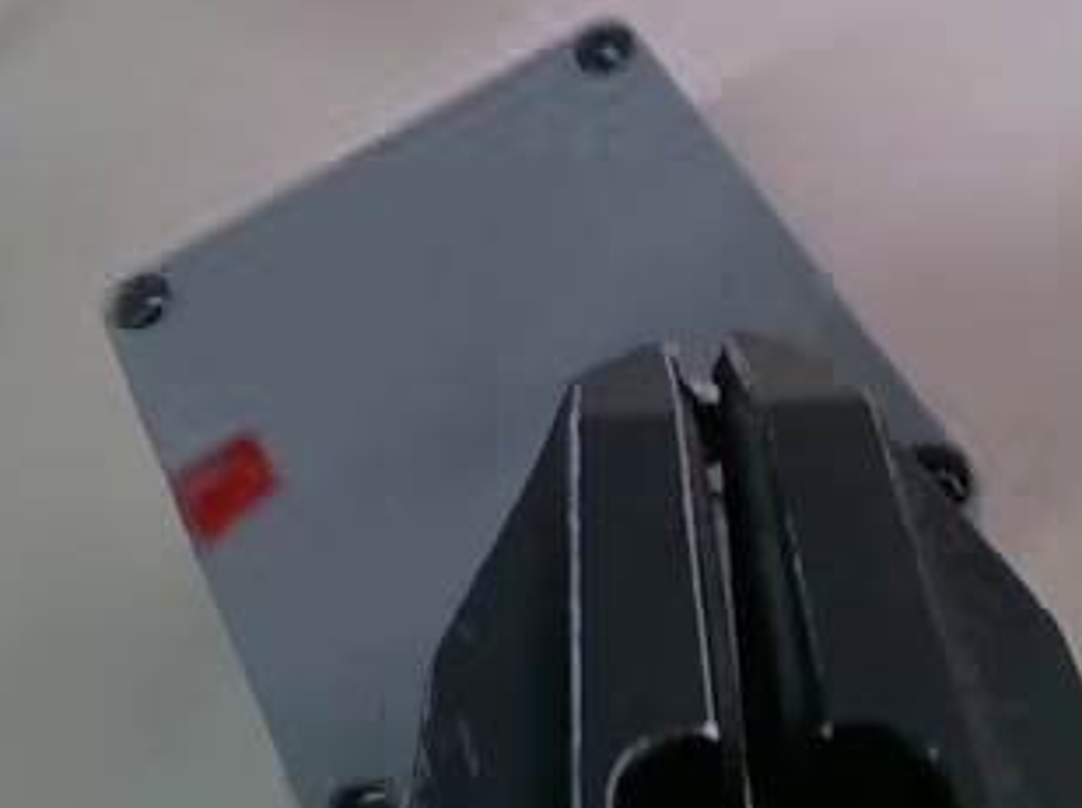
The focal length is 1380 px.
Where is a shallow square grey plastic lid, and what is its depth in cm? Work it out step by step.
Pixel: (393, 320)
Edges: (207, 578), (770, 204)
Span in pixels = sqrt((770 - 207)^2 + (578 - 204)^2) = 676 px
Physical span ≈ 6.7 cm
Depth = focal length * physical span / span in pixels = 1380 * 6.7 / 676 = 13.7 cm
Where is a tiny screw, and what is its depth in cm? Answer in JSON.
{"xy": [138, 302], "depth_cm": 15.4}
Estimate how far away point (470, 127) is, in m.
0.150
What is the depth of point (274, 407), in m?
0.139
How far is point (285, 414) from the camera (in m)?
0.138
